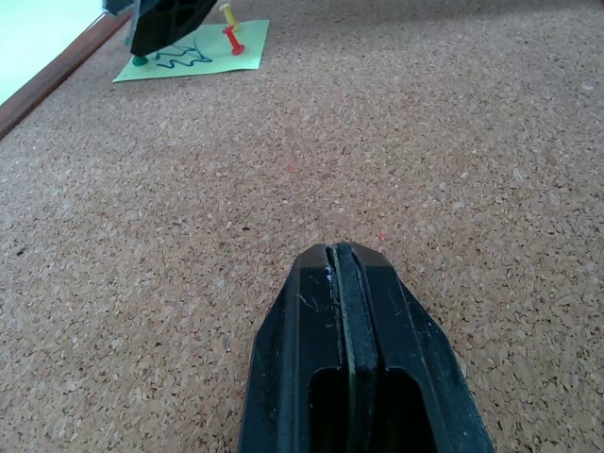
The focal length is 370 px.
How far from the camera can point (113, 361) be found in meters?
0.102

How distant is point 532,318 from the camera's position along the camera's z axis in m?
0.094

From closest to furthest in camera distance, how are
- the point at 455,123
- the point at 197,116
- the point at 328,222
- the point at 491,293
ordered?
the point at 491,293
the point at 328,222
the point at 455,123
the point at 197,116

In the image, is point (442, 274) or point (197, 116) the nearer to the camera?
point (442, 274)

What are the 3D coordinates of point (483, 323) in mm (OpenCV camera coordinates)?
(47, 24, 95)

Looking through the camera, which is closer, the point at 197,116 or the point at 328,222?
the point at 328,222

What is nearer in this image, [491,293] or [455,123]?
[491,293]

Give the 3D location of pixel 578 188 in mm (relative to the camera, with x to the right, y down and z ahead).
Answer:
(88, -13, 116)

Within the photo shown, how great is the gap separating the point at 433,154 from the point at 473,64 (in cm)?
6.1

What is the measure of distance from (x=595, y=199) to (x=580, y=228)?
1.4 cm

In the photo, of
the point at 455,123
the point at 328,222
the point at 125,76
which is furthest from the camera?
the point at 125,76

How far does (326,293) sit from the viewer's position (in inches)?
2.84

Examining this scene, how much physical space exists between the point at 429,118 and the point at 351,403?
0.389ft

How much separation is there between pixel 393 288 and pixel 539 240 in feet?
0.200

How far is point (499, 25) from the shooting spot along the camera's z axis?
0.587 feet

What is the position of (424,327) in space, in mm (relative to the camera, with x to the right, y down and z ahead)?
(22, 18, 68)

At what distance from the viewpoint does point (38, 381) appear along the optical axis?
101 millimetres

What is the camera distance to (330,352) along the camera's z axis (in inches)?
2.37

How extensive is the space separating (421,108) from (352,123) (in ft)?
0.094

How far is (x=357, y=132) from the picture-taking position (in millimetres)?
145

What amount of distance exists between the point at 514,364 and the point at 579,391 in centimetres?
1.4

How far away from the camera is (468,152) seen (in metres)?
0.131

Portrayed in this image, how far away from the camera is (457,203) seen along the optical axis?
11.9cm
